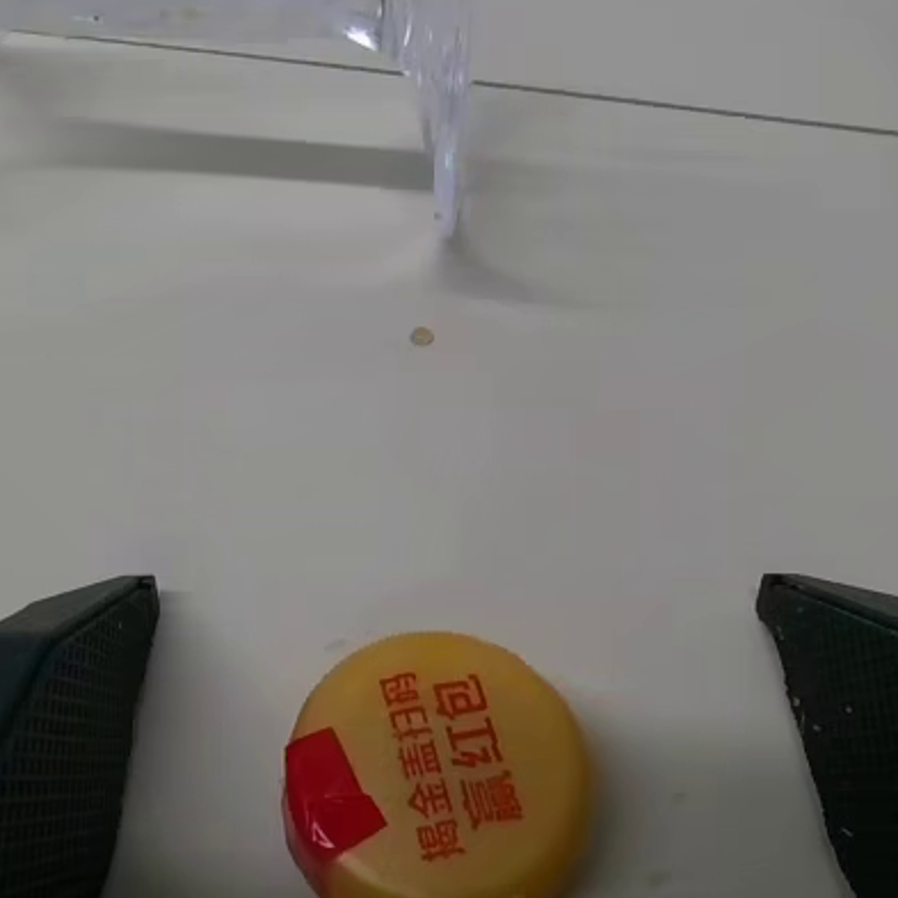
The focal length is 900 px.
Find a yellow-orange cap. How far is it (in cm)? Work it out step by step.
Location: (437, 780)
Opposite edges: (284, 796), (590, 796)
Size in the image = 590 − 284 = 306 px
True size ≈ 2.9 cm
Depth = focal length × true size / size in the image = 900 × 2.9 / 306 = 8.5 cm
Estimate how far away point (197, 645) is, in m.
0.106
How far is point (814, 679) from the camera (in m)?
0.086
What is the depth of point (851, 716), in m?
0.082
